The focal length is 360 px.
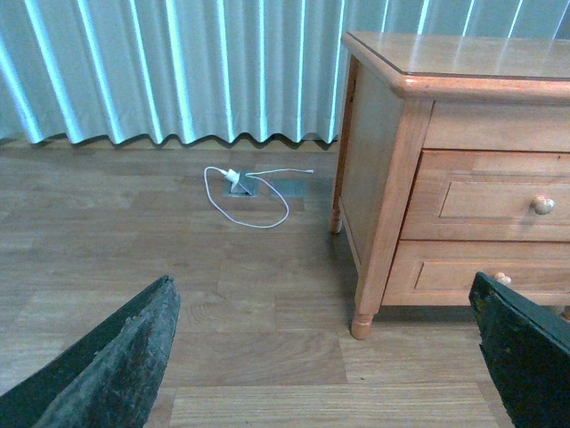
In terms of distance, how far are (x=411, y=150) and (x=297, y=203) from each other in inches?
28.41

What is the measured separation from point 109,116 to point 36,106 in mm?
290

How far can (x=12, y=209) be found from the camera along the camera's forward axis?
1089 millimetres

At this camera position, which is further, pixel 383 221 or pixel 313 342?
pixel 313 342

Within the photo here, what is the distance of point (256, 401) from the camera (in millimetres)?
615

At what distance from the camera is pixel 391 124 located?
475 mm

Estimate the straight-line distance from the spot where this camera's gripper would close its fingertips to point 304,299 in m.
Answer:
0.740

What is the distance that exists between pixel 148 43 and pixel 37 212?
0.698 metres

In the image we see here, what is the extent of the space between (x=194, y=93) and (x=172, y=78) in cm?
10.1

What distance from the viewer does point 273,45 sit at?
1.316 meters

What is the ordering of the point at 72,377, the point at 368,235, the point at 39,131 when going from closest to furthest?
the point at 72,377 < the point at 368,235 < the point at 39,131

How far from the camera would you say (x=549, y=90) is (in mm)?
411

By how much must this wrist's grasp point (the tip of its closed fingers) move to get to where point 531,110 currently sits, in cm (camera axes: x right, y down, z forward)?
(29.6, -15.6, 33.4)

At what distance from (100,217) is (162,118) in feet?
1.844

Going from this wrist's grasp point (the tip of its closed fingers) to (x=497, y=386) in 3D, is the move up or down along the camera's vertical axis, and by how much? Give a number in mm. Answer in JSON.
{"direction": "down", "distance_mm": 21}

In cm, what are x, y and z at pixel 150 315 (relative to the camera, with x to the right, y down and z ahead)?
(-3.2, 2.3, 8.3)

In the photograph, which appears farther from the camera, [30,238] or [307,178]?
[307,178]

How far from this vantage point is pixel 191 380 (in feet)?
2.116

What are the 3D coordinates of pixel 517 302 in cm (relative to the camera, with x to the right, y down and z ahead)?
(5.6, 2.0, 8.6)

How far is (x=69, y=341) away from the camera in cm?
70.6

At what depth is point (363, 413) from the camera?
601mm

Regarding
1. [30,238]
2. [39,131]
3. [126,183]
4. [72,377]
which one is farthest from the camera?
[39,131]

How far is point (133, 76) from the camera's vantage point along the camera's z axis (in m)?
1.343

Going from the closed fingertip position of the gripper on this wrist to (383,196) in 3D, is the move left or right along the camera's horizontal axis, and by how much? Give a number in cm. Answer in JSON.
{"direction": "right", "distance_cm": 13.2}

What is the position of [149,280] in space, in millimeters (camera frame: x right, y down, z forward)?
(-329, 148, 857)

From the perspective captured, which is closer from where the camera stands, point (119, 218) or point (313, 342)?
point (313, 342)

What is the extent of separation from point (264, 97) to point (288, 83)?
0.364 feet
